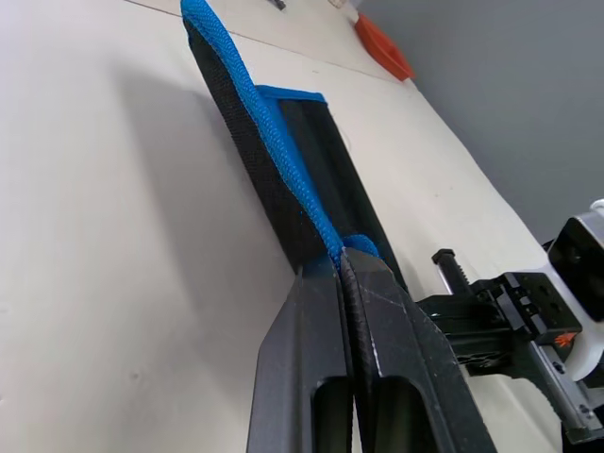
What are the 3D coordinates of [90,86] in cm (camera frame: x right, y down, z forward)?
(-8.8, -5.8, 15.2)

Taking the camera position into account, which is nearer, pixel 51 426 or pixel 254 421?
pixel 254 421

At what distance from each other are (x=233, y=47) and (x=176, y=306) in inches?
3.44

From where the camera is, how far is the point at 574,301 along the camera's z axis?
17.6 centimetres

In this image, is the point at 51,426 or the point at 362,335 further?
the point at 51,426

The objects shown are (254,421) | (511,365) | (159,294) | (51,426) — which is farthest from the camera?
(511,365)

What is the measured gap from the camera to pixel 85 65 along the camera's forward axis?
15.6 centimetres

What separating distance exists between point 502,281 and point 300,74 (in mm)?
244

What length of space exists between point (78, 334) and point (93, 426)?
0.024m

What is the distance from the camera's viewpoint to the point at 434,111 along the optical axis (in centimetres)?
67.6

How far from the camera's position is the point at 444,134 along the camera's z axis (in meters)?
0.626

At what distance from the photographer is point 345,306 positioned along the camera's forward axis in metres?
0.073

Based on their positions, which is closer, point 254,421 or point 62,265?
point 254,421

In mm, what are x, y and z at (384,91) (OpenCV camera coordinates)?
(115, -188, 513)

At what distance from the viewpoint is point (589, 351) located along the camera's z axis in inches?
6.61

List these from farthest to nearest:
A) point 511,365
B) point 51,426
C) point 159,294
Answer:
point 511,365 > point 159,294 > point 51,426

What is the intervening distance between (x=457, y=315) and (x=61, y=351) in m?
0.156

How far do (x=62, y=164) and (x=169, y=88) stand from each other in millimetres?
77

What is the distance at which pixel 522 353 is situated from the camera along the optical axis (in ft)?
0.567

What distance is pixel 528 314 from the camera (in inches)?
6.67

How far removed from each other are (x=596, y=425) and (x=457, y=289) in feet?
0.260

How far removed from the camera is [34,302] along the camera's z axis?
9.9 cm

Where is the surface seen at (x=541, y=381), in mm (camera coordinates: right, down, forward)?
(109, 71, 166)
